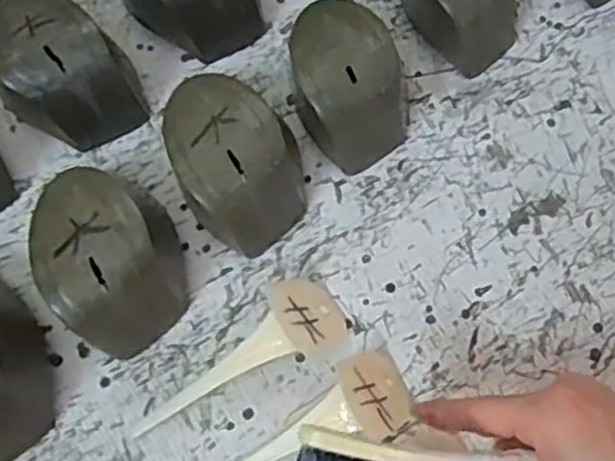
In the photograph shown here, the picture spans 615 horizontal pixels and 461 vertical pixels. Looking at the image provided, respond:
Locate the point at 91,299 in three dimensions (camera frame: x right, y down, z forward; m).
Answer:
(-0.113, 0.036, 0.412)

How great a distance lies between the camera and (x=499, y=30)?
47.4cm

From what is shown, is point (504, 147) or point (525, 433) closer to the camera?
point (525, 433)

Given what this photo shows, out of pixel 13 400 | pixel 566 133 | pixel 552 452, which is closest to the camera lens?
pixel 552 452

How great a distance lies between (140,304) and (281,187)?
0.340ft

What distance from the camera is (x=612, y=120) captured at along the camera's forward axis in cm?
47.6

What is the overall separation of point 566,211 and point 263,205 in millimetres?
193

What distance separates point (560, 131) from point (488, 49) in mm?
74

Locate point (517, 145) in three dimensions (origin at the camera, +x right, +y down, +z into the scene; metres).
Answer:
(0.140, -0.057, 0.477)

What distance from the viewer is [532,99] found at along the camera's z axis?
485 millimetres

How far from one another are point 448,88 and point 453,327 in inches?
6.43

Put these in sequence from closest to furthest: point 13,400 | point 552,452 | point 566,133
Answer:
point 552,452, point 13,400, point 566,133

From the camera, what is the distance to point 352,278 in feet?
1.520

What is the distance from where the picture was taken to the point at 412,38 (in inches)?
19.73

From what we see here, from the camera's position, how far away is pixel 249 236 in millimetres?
452

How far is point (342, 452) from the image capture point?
1.021ft

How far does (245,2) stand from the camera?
484 mm

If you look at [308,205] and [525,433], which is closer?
[525,433]

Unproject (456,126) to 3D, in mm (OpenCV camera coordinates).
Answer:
(100, -70, 485)

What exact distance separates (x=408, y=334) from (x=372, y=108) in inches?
5.47

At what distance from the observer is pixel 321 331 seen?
433 millimetres

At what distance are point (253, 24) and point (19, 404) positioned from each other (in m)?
0.272

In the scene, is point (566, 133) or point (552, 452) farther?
point (566, 133)
